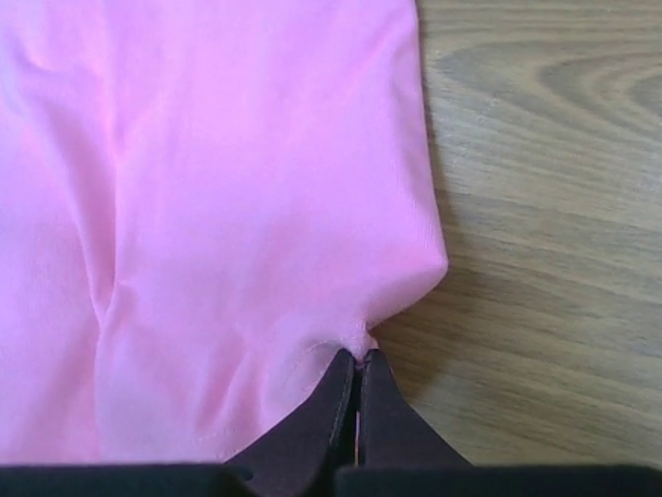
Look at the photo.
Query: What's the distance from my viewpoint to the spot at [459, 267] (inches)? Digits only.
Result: 8.0
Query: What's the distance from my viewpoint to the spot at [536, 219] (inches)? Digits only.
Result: 7.6
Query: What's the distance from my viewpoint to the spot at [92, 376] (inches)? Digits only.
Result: 9.5
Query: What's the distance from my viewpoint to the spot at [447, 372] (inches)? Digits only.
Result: 8.1
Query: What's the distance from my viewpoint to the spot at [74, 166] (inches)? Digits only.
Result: 9.7
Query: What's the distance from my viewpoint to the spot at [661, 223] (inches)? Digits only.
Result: 7.1
